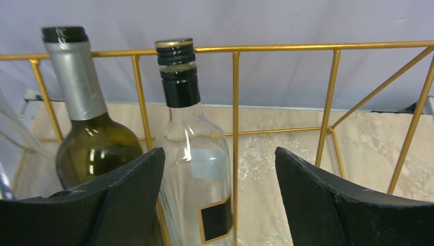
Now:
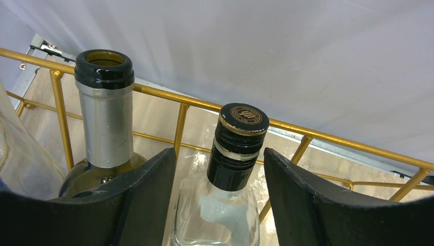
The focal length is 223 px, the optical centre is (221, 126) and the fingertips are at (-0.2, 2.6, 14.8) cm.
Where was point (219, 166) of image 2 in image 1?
[166, 83]
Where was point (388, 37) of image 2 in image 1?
out of view
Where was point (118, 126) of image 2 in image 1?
[86, 79]
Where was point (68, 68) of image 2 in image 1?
[43, 55]
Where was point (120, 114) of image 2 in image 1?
[83, 65]
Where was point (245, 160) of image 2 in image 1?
[184, 70]
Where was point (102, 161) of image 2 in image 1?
[80, 113]
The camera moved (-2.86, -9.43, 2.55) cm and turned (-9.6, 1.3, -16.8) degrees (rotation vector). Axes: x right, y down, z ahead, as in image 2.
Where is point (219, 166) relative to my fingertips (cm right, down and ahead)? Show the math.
Same point in image 1: (166, 83)
Lens distortion: small
Without the rotation = (166, 83) rotated by (9.6, -1.3, 16.8) degrees = (179, 27)
Shift in y = 27 − 166 = -139 px
Pixels from centre = 27 − 126 = -99 px
Depth = (focal length × move down − pixels from centre × move ahead) / shift = (223 × (-9.43) − (-99) × 2.55) / (-139) = (-2102.89 − (-252.45)) / (-139) = -1850.44 / (-139) = 13.3 cm
Right of the camera = (x − centre x) × depth / focal length = (219 − 221) × 13.3 / 223 = -0.1 cm
Down from the camera = (y − centre y) × depth / focal length = (166 − 126) × 13.3 / 223 = 2.4 cm
From the fingertips = (right, down, depth) − fingertips = (-0.1, 2.4, 13.3) − (-0.2, 2.6, 14.8) = (0.1, -0.2, -1.5) cm
If I closed now, would that point be between the fingertips? maybe
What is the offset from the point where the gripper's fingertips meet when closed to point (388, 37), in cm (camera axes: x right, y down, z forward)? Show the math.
Same point in image 1: out of view, so can't triangulate
Depth ≈ 15.8 cm
Right of the camera ≈ 12.1 cm
Down from the camera ≈ -6.4 cm
From the fingertips = (right, down, depth) − fingertips = (12.1, -6.4, 15.8) − (-0.2, 2.6, 14.8) = (12.3, -9.0, 1.0) cm
If I closed now, would that point be between the fingertips? no
